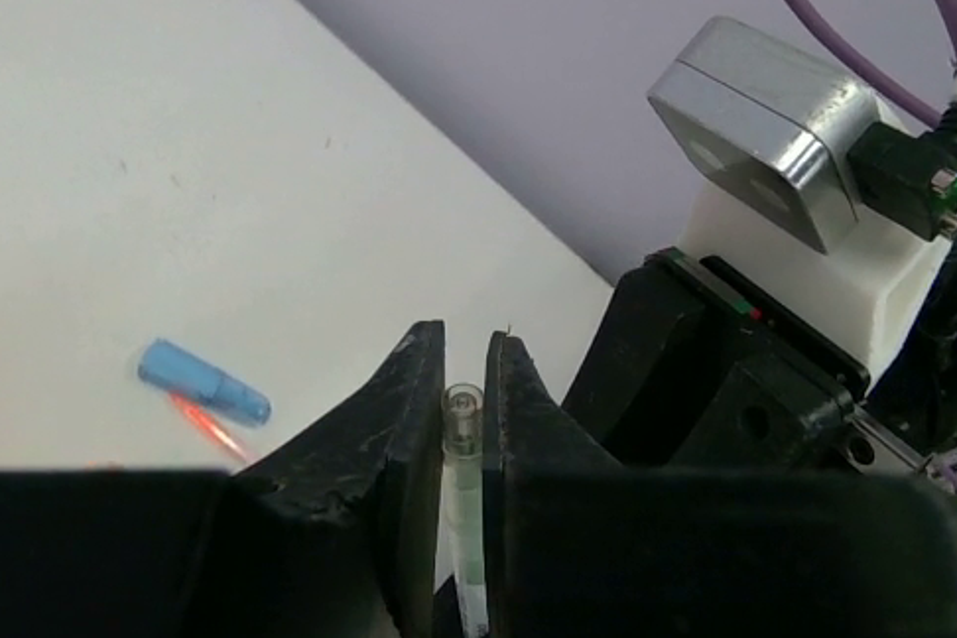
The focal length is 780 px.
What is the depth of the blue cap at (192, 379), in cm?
47.4
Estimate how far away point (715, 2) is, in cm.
64.4
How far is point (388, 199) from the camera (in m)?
0.678
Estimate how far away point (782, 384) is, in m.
0.161
